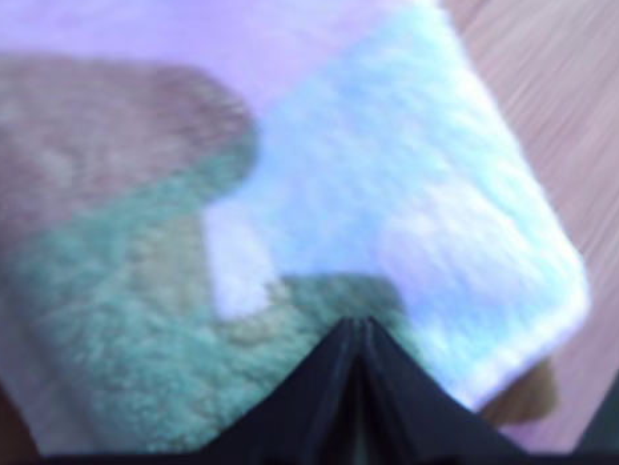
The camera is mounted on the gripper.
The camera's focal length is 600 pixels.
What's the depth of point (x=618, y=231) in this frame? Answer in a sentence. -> I'd say 0.166 metres.
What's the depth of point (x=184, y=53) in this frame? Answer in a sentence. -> I'd say 0.141 metres.
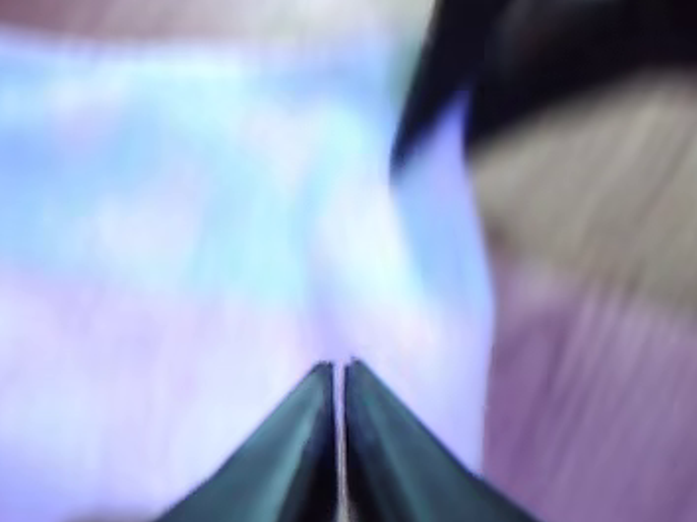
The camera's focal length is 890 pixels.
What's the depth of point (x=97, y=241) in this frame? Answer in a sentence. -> I'd say 0.233 metres.
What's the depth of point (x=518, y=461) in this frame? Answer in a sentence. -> I'd say 0.198 metres.
